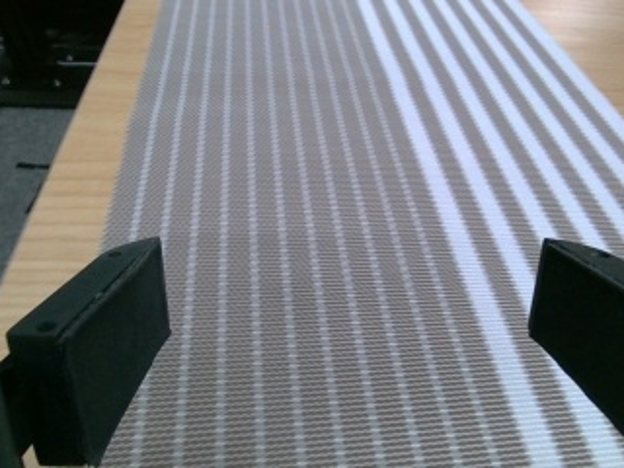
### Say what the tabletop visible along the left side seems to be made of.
Light-colored wood

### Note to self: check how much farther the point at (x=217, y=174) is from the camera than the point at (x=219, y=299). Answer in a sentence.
Along the viewing axis, the point at (x=217, y=174) lies beyond the point at (x=219, y=299) by 4.1 cm.

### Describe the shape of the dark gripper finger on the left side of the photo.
It is a blocky, roughly rectangular shape with straight edges.

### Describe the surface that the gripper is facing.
It is a table partly covered by a grey-brown woven mat with white stripes.

